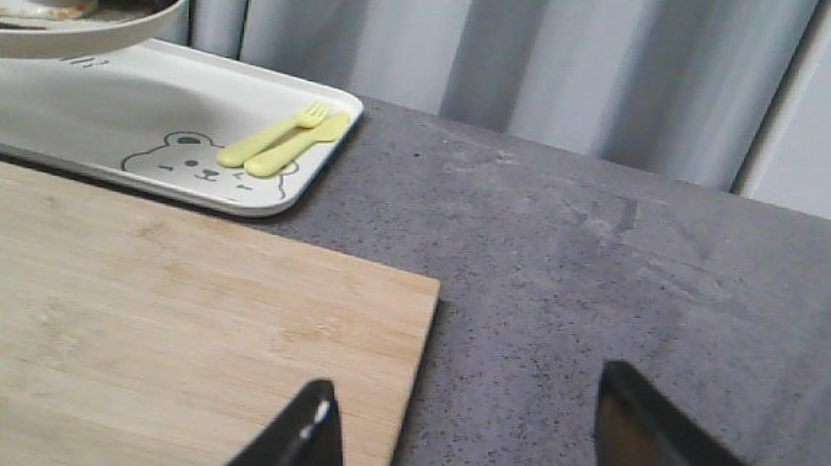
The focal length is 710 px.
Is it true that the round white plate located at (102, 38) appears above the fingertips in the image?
Yes.
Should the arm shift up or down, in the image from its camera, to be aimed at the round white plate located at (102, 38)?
I'd say up.
